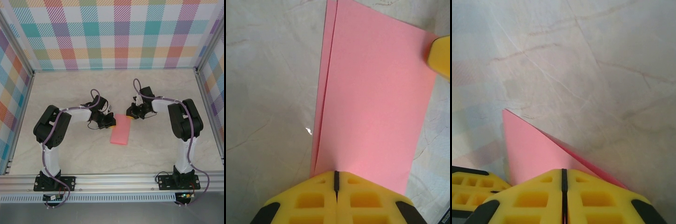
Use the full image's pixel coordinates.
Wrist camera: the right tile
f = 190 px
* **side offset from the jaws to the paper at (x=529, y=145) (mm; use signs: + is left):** 22
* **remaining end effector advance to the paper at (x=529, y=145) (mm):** 31
